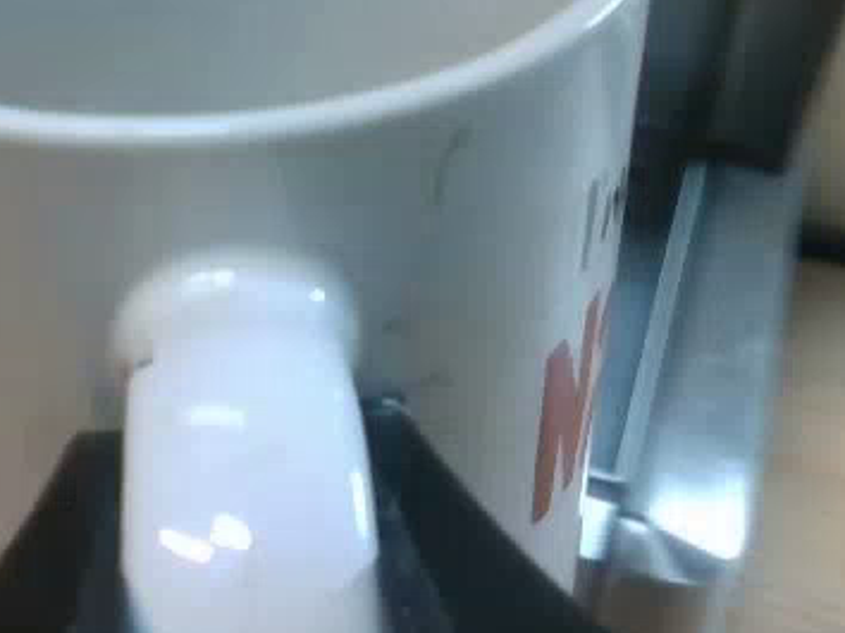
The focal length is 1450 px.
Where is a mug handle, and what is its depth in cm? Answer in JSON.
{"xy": [247, 476], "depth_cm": 9.5}
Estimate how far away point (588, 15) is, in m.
0.124
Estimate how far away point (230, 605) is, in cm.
8.9
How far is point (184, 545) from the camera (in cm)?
9.1
